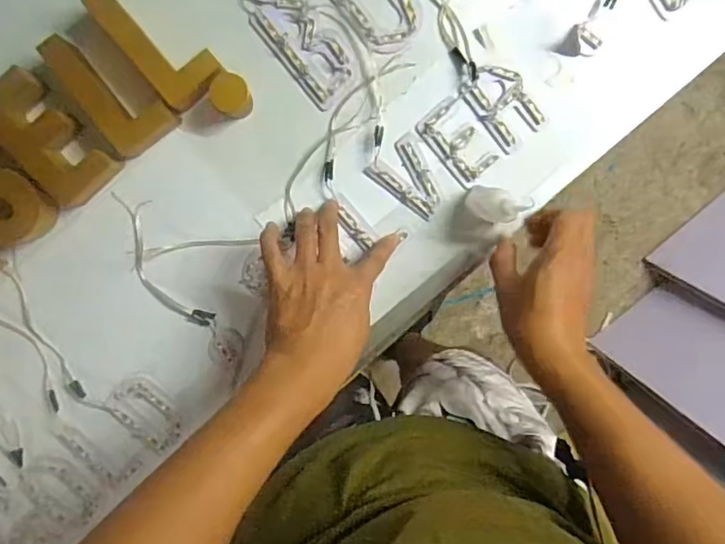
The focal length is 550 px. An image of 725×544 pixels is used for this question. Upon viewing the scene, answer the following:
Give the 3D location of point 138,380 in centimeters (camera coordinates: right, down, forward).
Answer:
(-21.9, 10.7, 53.7)

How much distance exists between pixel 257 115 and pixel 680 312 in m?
1.255

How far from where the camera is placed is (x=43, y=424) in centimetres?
52.8

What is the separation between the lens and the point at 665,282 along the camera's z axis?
1.393 metres

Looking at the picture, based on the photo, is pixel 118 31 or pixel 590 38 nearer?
pixel 118 31

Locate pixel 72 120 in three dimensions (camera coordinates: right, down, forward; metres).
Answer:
(-0.256, -0.134, 0.485)

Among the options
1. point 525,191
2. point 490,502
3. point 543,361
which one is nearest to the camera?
point 490,502

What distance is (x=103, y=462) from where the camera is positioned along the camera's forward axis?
1.768 feet

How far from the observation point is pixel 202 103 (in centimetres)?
51.0

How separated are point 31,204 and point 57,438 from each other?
0.226 meters

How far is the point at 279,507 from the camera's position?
44.4 cm

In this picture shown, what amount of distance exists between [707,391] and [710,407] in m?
0.044

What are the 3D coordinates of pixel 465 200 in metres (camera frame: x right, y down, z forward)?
(0.103, -0.071, 0.548)

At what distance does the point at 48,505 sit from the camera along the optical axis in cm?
54.3

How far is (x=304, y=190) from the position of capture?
53.3 centimetres

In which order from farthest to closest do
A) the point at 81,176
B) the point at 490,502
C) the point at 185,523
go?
the point at 81,176
the point at 490,502
the point at 185,523

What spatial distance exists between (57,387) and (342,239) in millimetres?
309

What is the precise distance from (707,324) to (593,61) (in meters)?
1.055

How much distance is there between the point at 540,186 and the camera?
1.818 ft

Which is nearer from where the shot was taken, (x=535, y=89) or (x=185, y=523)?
(x=185, y=523)

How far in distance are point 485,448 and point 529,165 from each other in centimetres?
27.6

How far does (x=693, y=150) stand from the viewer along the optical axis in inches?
51.96
